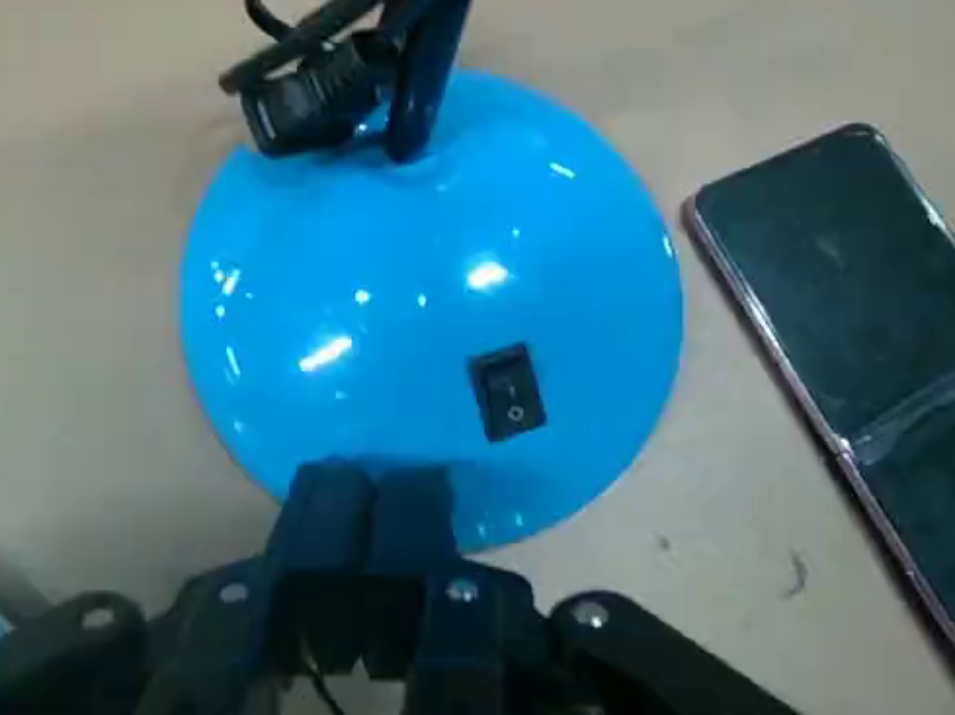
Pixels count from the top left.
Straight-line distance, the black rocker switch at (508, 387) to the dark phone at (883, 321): five inches.
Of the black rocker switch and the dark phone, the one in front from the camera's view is the black rocker switch.
